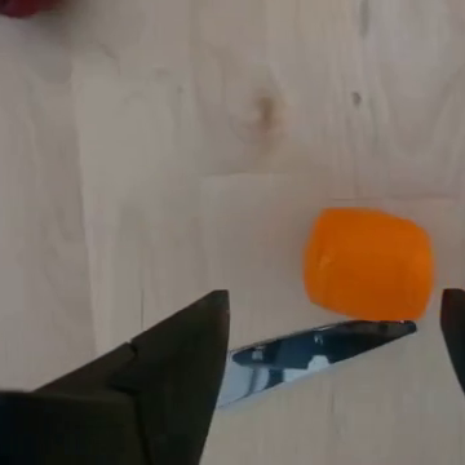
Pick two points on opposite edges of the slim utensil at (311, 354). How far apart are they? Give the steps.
True size ≈ 1.6 cm
Endpoints: (302, 331), (317, 369)
Apparent size = √((317 - 302)² + (369 - 331)²) = 41 px
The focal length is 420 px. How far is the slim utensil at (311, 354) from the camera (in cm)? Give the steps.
Depth = focal length × true size / apparent size = 420 × 1.6 / 41 = 16.4 cm
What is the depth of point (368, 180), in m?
0.146
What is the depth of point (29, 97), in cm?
15.9
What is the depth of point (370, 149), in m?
0.145
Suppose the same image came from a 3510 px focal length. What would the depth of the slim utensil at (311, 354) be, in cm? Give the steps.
Depth = focal length × true size / apparent size = 3510 × 1.6 / 41 = 137.0 cm
